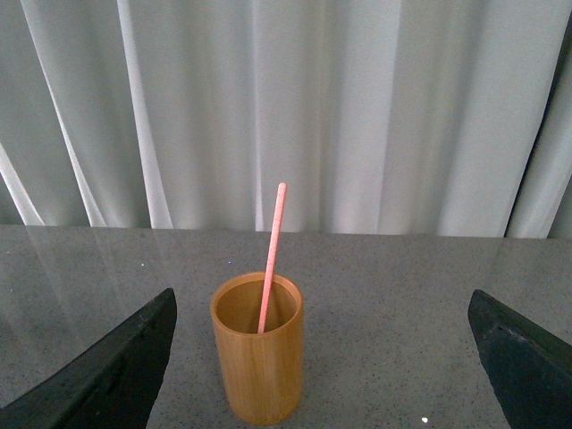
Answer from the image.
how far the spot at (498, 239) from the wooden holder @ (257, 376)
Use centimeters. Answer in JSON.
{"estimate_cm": 53.4}
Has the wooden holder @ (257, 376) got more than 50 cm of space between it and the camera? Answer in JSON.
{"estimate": false}
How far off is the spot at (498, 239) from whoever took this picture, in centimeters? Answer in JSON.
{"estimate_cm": 63.7}
